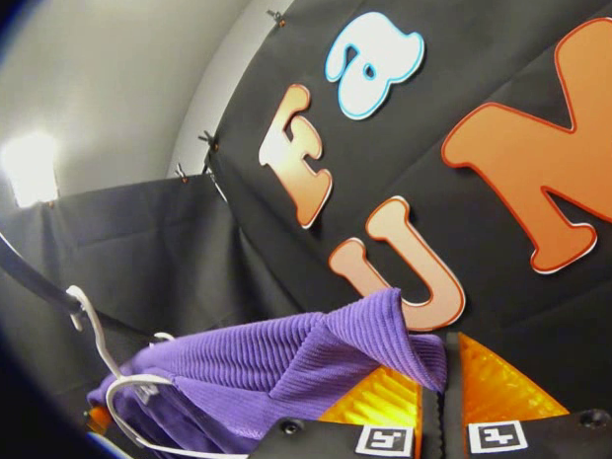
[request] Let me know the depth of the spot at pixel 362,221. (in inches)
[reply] I'd estimate 27.5 in.
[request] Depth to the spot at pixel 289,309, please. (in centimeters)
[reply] 100.3 cm from the camera.
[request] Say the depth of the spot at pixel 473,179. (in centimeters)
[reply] Roughly 47.1 cm from the viewpoint.
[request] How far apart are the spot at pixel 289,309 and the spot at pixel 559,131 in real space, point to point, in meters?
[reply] About 0.917 m apart.
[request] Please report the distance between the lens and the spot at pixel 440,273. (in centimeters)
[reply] Maybe 58.1 cm.
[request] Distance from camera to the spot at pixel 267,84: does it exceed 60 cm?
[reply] yep
